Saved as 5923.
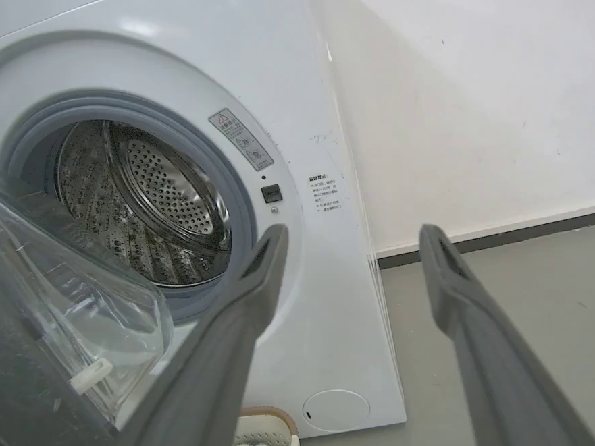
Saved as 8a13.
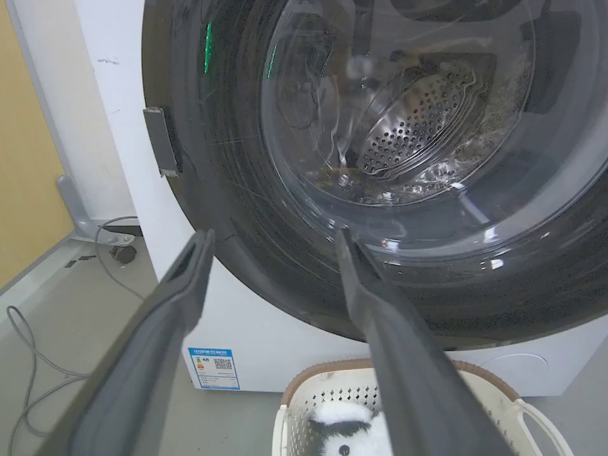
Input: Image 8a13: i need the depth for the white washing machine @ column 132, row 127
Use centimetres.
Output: 28.5 cm
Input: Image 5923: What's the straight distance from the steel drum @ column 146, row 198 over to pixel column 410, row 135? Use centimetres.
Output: 65.0 cm
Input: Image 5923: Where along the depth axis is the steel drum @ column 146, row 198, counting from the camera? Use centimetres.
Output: 82.7 cm
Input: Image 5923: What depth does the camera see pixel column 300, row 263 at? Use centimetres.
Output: 44.2 cm
